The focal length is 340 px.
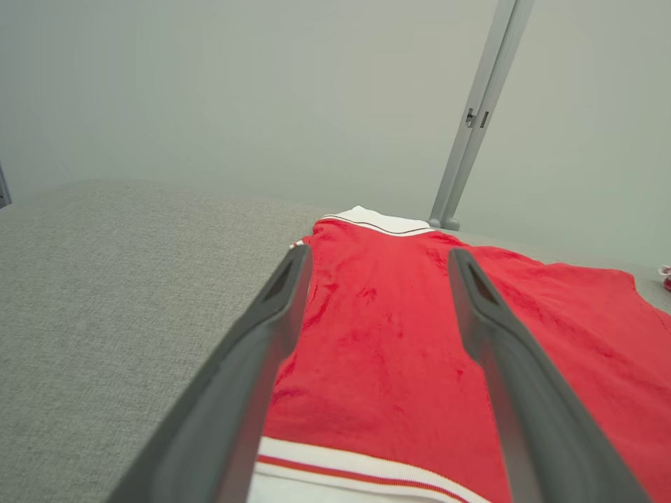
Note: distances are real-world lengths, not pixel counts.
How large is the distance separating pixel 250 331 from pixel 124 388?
18.1 cm

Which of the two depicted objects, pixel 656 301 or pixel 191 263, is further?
pixel 656 301

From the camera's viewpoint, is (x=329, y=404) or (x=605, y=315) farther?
(x=605, y=315)

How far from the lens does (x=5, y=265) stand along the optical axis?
28.3 cm

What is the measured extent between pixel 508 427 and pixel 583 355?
276 millimetres

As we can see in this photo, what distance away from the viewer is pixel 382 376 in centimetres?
23.1

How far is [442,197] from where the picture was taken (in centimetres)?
75.7

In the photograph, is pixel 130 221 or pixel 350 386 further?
pixel 130 221

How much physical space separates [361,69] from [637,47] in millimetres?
552

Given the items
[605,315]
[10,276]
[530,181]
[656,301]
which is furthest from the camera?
[530,181]

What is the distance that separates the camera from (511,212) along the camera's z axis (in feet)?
2.573

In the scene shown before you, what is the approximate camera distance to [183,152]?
0.712 meters

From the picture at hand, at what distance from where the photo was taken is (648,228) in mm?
802

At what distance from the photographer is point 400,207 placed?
0.770 meters

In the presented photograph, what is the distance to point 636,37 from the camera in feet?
1.891

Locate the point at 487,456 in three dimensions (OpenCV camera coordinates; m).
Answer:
(0.091, 0.124, 0.198)

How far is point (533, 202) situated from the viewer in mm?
769

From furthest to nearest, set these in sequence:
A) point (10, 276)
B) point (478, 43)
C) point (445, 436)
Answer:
point (478, 43) → point (10, 276) → point (445, 436)

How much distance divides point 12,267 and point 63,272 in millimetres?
40

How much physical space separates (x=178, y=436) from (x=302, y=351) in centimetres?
17.9

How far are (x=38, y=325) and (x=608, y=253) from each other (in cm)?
111.4

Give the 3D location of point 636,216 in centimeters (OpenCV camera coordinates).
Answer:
(76.9, -8.9, 78.5)

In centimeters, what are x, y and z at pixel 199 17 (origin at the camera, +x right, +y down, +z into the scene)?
(-23.2, -40.1, 58.5)
